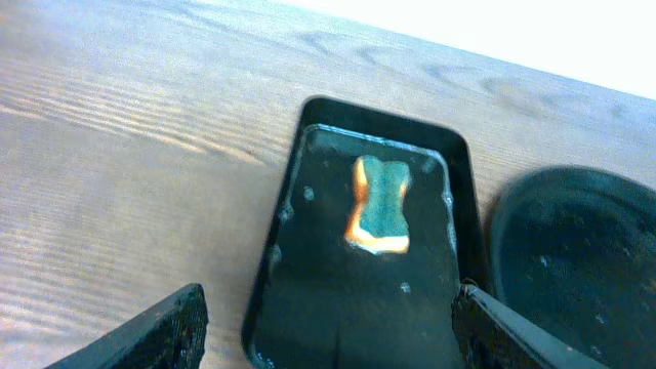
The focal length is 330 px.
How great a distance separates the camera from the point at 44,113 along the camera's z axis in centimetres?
32.5

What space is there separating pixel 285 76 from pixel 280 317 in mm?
299

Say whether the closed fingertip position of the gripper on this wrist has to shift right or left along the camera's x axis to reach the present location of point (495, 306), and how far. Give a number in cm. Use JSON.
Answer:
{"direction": "right", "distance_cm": 4.0}

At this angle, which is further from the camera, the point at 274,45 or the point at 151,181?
the point at 274,45

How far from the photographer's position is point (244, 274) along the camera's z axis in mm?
273

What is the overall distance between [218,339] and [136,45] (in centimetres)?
36.7

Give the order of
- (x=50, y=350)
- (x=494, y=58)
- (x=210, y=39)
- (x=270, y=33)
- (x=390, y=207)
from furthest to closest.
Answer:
(x=494, y=58) > (x=270, y=33) > (x=210, y=39) > (x=390, y=207) > (x=50, y=350)

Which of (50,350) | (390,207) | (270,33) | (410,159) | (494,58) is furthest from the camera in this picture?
(494,58)

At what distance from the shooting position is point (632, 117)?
0.552m

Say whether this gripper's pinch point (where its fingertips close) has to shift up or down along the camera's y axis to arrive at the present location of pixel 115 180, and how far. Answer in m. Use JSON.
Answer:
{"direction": "up", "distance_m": 0.038}

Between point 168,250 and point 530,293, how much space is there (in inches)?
12.95

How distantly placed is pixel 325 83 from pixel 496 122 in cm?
24.6

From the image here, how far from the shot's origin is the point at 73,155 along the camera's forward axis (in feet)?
0.999

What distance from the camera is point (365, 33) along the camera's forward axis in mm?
532

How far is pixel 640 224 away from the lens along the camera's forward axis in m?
0.398

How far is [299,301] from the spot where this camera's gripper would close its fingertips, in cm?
18.3

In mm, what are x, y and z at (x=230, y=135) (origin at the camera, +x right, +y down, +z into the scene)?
(-107, -53, 355)

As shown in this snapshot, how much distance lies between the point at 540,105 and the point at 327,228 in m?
0.423

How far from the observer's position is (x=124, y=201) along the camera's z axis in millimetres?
288

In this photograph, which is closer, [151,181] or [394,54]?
[151,181]

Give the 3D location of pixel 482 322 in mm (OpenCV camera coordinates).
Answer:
(36, 33, 79)

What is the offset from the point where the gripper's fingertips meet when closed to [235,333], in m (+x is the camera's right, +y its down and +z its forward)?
(-0.070, 0.076, 0.151)

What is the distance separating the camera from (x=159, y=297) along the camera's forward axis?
25.0cm

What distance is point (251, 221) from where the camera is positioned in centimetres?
30.2

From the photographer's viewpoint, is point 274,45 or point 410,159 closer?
point 410,159

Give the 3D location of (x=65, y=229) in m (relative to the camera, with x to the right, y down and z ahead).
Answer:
(-0.214, 0.035, 0.265)

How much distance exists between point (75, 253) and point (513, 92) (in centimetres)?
58.6
